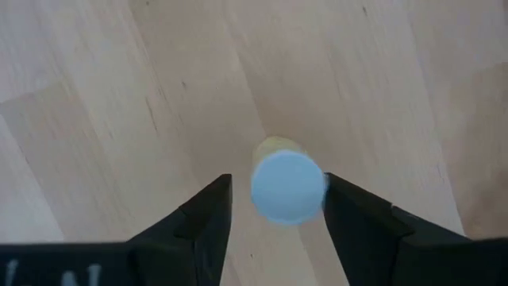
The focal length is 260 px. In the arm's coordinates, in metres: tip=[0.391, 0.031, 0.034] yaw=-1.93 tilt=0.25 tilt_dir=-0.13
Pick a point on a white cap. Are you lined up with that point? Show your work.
White cap: at (288, 179)
Where the gripper would land: (278, 182)
Offset right in the picture: about 0.003 m
Offset up in the picture: about 0.007 m
Picture right, in the arm's axes = (cos(yaw), sin(yaw)) = (cos(-1.93), sin(-1.93)) = (-0.352, -0.936)
Picture up, in the arm's axes = (-sin(yaw), cos(yaw)) = (0.936, -0.352)
Move = offset right * picture right + offset up * picture up = 0.003 * (-0.352, -0.936) + 0.007 * (0.936, -0.352) = (0.005, -0.005) m
Goal = tip + move = (0.391, 0.031) + (0.005, -0.005) = (0.396, 0.026) m
Length of the move = sqrt(0.005^2 + (-0.005)^2) = 0.007 m
Lined up (within 0.02 m)? 0.007 < 0.02, so yes
